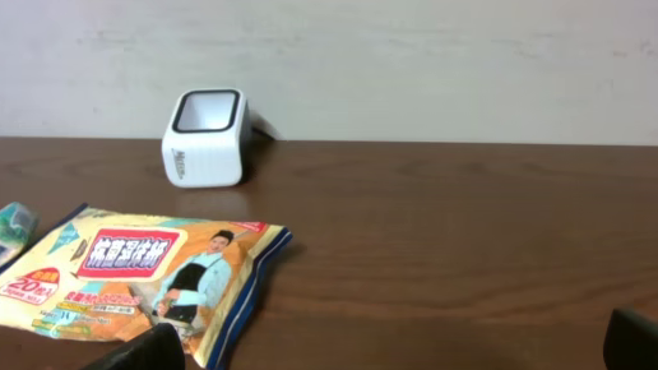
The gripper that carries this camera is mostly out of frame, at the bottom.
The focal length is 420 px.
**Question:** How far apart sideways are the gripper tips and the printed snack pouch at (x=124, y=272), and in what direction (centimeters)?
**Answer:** 19.7 cm left.

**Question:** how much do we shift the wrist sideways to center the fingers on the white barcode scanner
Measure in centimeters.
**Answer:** 20.4 cm left.

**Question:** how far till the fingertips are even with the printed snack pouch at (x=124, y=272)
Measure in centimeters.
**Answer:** 18.6 cm.

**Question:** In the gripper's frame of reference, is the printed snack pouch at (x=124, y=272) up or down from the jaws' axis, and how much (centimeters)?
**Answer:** 10.3 cm down.

